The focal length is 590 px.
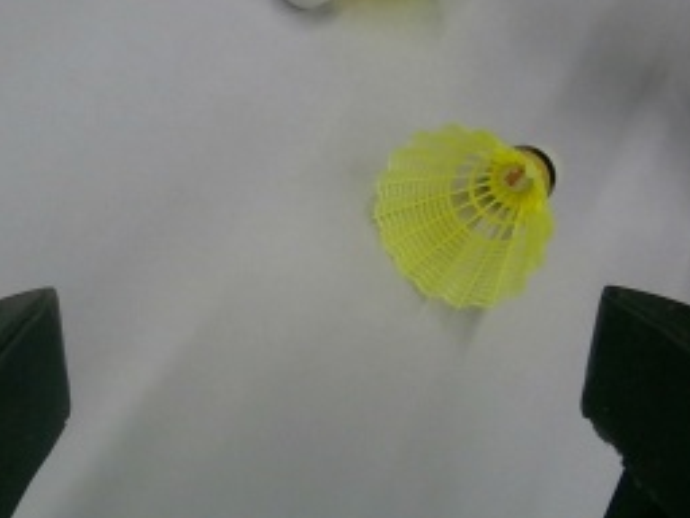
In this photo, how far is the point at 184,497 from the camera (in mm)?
173

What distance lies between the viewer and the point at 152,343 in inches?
7.22

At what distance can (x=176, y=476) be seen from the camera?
0.570 ft

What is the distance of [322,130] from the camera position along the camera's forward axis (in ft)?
0.784

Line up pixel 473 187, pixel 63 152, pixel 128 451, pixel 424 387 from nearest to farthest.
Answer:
pixel 128 451 < pixel 63 152 < pixel 424 387 < pixel 473 187

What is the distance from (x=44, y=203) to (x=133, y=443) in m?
0.084

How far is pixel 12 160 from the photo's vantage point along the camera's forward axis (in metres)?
0.182

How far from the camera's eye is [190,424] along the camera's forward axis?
0.180m

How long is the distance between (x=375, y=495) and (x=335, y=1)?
20.6cm

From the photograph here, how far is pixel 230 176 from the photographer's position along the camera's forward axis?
21.5cm

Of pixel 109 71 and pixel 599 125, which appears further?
pixel 599 125

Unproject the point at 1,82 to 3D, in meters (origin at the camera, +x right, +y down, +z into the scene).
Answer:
(-0.118, -0.061, 0.189)

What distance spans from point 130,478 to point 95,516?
0.046 ft

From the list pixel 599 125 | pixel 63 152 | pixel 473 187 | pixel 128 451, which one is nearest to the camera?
pixel 128 451

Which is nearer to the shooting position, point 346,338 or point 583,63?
point 346,338

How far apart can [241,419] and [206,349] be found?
0.085ft

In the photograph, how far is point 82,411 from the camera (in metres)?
0.168

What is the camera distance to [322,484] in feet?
0.632

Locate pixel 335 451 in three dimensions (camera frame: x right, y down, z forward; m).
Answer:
(-0.004, 0.066, 0.198)

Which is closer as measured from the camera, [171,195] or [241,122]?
[171,195]

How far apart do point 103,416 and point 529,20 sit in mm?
277

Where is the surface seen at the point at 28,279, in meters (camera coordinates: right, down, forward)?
(-0.100, 0.006, 0.173)

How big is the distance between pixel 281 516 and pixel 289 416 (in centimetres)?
3.2
